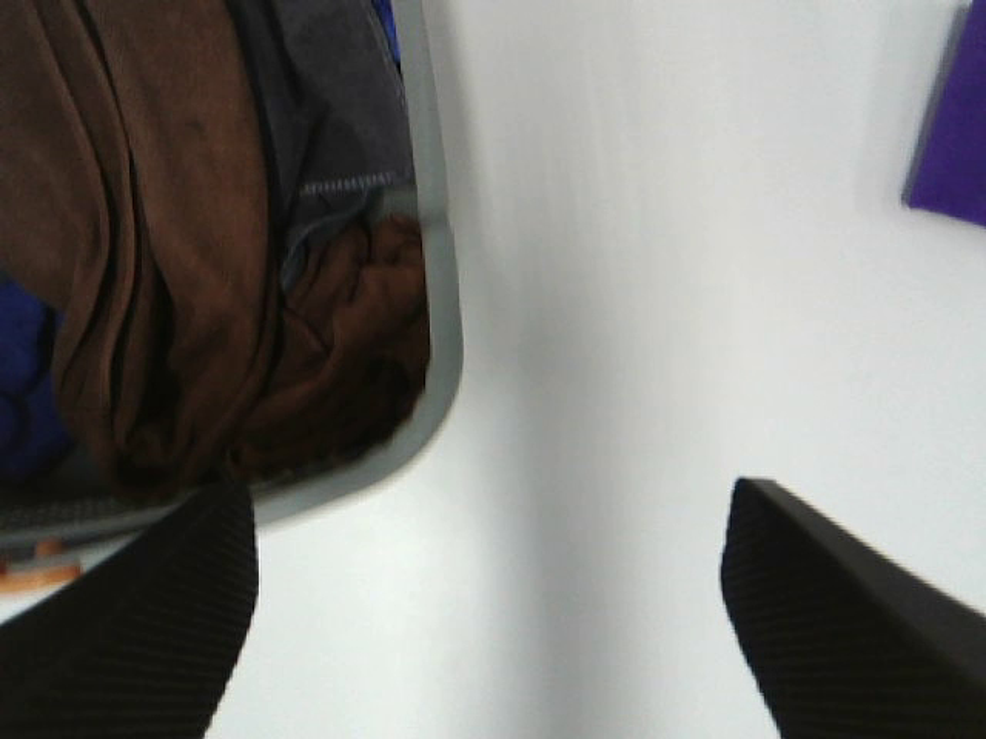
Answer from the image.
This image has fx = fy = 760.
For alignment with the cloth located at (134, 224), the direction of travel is left.
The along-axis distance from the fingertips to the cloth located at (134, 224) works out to 234 millimetres.
